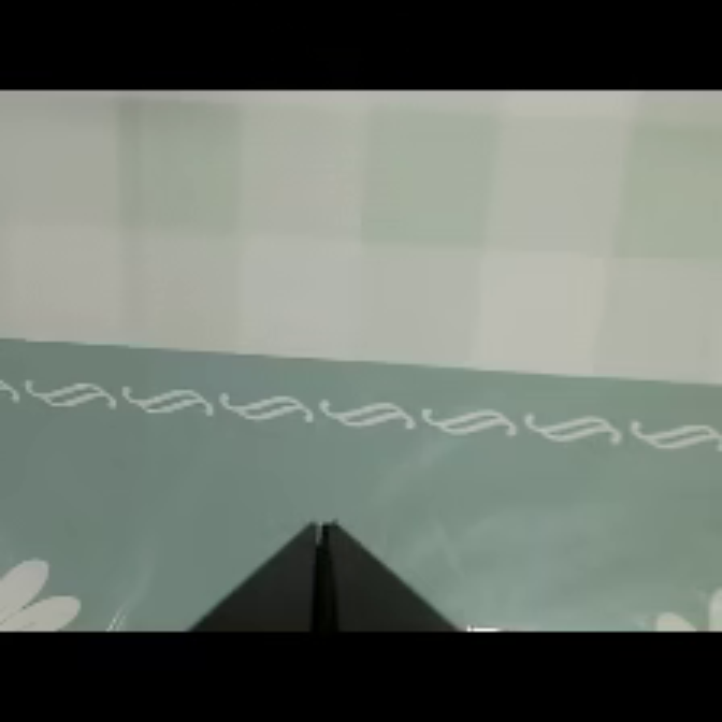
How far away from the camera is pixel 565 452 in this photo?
0.271m

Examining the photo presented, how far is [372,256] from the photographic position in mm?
254

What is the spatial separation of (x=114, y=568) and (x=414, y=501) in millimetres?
124

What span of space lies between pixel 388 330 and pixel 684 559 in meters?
0.144

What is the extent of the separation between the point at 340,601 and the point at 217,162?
0.159 metres

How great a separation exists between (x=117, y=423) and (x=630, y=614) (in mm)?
212

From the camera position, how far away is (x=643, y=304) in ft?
0.826

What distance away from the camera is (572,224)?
245 millimetres

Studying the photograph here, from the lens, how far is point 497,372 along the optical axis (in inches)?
10.37

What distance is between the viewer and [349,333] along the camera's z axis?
262 mm

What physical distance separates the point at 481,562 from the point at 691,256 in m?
0.132

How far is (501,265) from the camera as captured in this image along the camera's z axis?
25.1 cm

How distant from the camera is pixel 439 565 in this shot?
28.8 centimetres

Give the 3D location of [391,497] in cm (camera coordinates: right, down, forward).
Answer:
(3.0, 3.7, 28.0)

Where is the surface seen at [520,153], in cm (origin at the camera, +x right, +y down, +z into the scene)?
(6.7, -8.1, 24.0)

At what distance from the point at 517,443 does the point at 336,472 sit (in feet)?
0.221

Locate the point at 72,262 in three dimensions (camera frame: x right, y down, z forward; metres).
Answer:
(-0.085, -0.049, 0.260)

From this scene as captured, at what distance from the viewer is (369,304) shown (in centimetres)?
25.9
